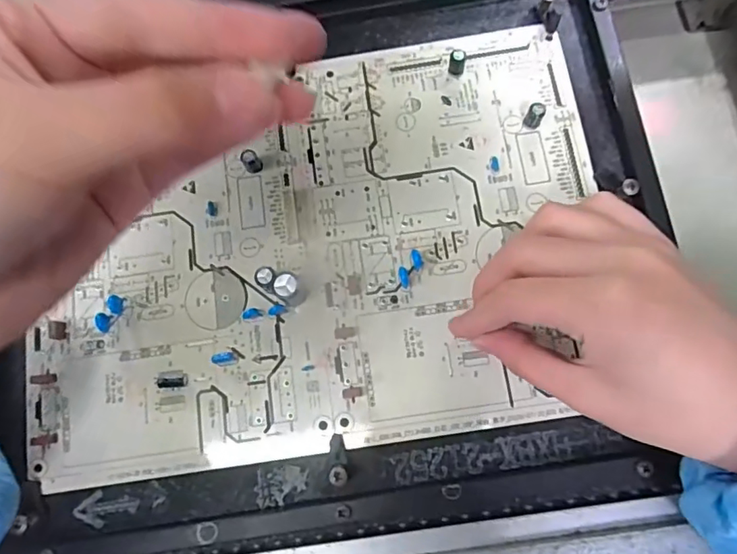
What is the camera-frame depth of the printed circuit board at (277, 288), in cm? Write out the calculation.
Opposite edges: (30, 475), (556, 37)
True size parallel to the image plane ≈ 33.8 cm
Apparent size = sqrt((556 - 30)^2 + (475 - 37)^2) = 684 px
Focal length ≈ 530 px
Depth = focal length * true size / apparent size = 530 * 33.8 / 684 = 26.2 cm
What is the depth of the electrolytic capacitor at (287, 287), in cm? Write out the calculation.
Opposite edges: (280, 273), (297, 305)
True size parallel to the image plane ≈ 1.7 cm
Apparent size = sqrt((297 - 280)^2 + (305 - 273)^2) = 36 px
Depth = focal length * true size / apparent size = 530 * 1.7 / 36 = 25.0 cm
